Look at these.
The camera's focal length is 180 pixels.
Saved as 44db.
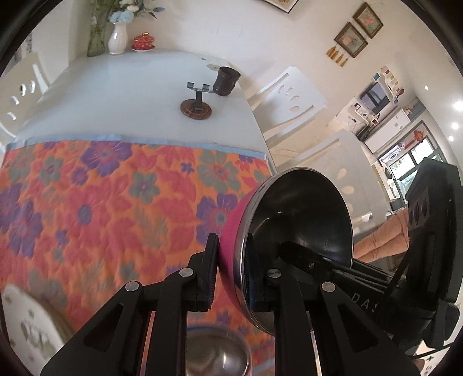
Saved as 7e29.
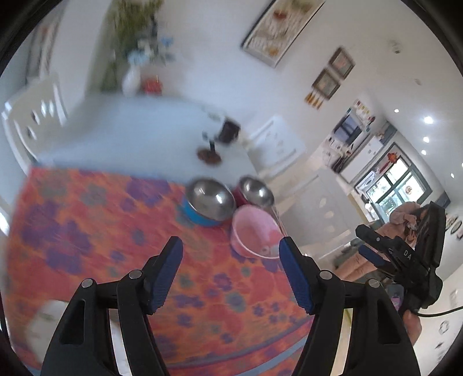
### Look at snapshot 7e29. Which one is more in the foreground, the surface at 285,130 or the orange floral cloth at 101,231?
The orange floral cloth at 101,231.

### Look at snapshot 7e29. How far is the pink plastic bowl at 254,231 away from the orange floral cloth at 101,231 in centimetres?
36.7 centimetres.

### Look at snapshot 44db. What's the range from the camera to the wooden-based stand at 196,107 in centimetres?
44.1 centimetres.

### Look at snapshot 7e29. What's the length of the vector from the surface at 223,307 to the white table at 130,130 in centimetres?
58.9 centimetres.

